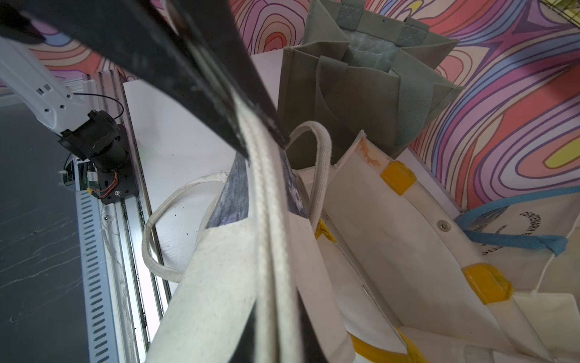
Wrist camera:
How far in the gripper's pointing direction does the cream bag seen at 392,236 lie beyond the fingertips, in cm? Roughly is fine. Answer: 21cm.
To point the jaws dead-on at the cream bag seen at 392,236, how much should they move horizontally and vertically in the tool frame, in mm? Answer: 190mm to the right, then 146mm down.
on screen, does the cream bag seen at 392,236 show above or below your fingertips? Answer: Above.
